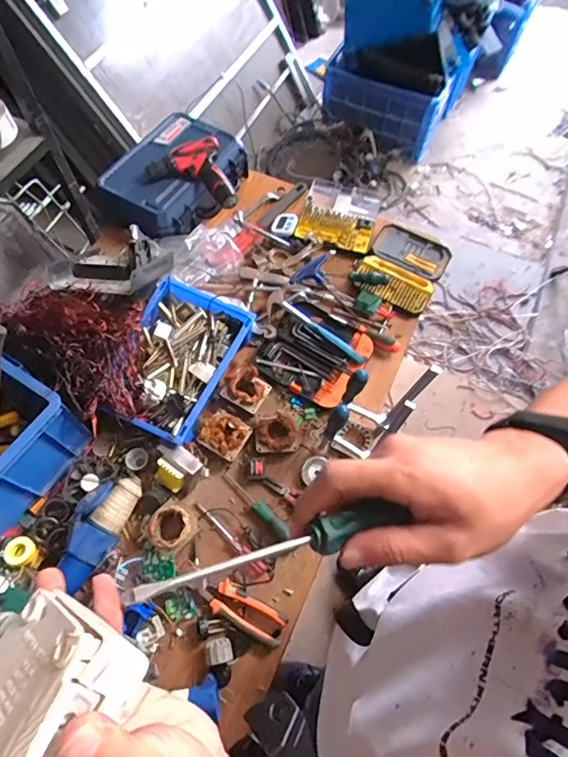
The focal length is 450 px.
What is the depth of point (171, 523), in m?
0.782
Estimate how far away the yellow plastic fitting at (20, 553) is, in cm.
77.7
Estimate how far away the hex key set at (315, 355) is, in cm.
99.6
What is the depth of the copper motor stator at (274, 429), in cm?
90.4
